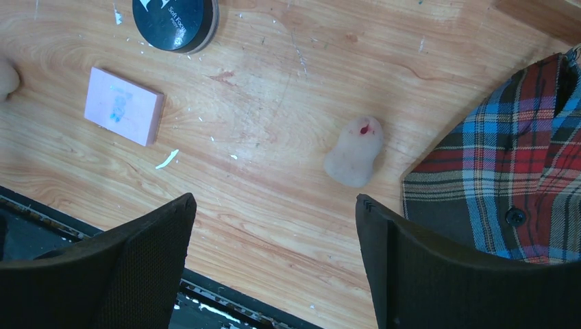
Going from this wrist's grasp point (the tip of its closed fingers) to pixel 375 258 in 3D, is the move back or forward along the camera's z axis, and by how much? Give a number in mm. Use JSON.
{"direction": "back", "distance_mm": 32}

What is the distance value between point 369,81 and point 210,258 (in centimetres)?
22.8

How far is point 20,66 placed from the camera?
306 millimetres

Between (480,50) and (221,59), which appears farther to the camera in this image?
(221,59)

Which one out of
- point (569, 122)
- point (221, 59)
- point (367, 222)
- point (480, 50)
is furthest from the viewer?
point (221, 59)

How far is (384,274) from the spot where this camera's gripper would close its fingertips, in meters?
0.063

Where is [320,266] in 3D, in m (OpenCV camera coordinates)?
(0.031, 0.097, 0.275)

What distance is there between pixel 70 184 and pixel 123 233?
0.301m

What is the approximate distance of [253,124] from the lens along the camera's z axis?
25.9cm

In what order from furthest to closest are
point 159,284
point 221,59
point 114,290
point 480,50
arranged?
point 221,59
point 480,50
point 159,284
point 114,290

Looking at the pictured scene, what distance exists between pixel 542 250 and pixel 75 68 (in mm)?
434

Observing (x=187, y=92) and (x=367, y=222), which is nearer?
(x=367, y=222)

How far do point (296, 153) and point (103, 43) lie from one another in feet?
0.692

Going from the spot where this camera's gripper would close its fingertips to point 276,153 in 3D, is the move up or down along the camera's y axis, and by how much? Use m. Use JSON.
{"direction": "up", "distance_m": 0.027}

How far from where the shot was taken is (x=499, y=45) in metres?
0.204

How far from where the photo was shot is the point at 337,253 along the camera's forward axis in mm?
267

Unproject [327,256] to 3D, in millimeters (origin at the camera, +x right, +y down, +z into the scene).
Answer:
(36, 86, 271)

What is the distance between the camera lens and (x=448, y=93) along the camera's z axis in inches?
8.57

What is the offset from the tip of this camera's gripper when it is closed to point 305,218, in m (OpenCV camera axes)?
(0.022, 0.031, 0.119)

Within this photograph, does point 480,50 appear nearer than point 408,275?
No

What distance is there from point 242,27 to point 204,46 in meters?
0.038

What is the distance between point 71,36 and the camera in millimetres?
283

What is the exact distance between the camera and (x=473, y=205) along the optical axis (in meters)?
0.217

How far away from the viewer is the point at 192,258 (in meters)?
0.308

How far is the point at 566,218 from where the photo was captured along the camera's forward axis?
209mm

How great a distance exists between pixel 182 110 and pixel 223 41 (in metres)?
0.074

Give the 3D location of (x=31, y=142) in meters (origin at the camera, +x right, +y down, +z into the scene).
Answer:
(-0.287, -0.023, 0.326)
